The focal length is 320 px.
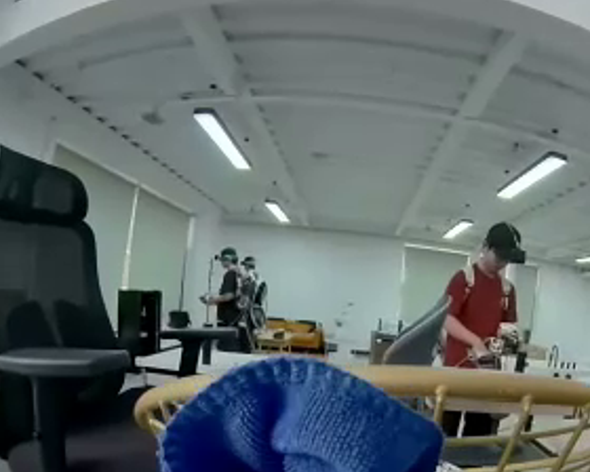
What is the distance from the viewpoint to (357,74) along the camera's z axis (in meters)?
2.55

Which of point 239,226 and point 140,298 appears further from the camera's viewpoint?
point 239,226

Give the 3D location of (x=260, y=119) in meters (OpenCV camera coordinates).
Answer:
(-0.351, -1.141, 3.303)

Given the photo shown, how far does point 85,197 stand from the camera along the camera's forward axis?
38.52 inches

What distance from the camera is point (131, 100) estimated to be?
3231mm

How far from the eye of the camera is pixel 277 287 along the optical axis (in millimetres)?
5523

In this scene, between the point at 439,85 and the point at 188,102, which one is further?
the point at 188,102

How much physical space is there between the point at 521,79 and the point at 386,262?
3.51 meters

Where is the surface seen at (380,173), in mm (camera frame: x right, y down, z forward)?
(1069, -839, 4216)

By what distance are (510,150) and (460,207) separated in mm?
1812

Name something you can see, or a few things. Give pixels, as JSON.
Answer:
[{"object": "cloth", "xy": [306, 445]}]

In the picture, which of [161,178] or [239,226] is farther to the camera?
[239,226]

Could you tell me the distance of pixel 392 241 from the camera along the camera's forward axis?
518.7 cm

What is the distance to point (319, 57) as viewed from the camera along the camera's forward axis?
8.064 feet

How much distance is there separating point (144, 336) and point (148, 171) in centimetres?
223.4

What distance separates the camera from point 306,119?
3328 mm

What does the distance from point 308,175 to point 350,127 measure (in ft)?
4.74

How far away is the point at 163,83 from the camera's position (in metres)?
2.96
